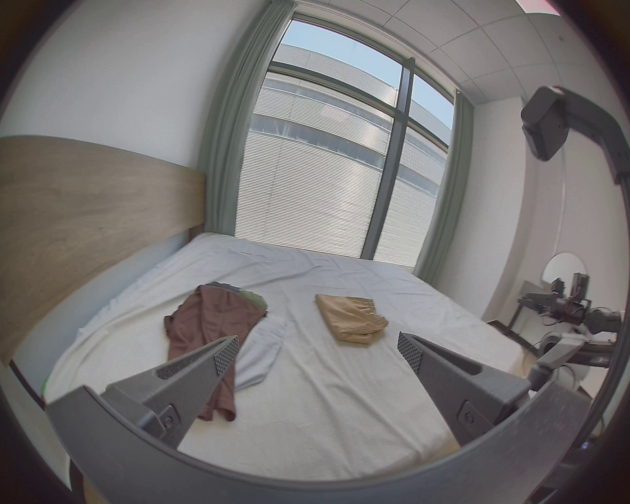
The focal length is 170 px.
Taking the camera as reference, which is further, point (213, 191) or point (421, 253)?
point (421, 253)

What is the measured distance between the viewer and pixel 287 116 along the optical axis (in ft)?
4.153

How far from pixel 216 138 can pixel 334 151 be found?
40.51 inches

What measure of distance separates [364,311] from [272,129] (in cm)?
156.7

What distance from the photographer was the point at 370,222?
70.03 inches

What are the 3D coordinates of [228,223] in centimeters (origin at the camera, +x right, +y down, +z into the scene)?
(-71.2, -24.0, 130.6)

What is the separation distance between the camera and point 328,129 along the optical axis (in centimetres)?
138.9

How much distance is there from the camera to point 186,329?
1.130 ft

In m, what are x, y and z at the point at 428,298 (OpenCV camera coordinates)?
(0.806, 0.332, 1.045)

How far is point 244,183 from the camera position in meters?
1.342

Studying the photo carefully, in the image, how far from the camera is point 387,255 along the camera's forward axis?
6.054 feet

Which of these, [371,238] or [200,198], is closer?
[200,198]

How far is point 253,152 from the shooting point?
1.295 meters

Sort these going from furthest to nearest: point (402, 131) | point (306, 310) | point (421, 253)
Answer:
point (421, 253), point (402, 131), point (306, 310)

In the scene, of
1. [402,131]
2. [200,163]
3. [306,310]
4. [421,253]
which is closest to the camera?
[306,310]

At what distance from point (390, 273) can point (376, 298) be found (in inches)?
25.31

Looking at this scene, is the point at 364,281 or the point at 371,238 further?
the point at 371,238

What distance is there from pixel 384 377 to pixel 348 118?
1953 mm

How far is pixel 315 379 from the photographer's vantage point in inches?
14.65

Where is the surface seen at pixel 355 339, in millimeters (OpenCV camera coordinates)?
(136, 297, 529)

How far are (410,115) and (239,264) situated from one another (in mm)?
2290

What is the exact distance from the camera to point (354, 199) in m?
1.659

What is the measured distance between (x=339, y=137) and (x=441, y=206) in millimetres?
1370
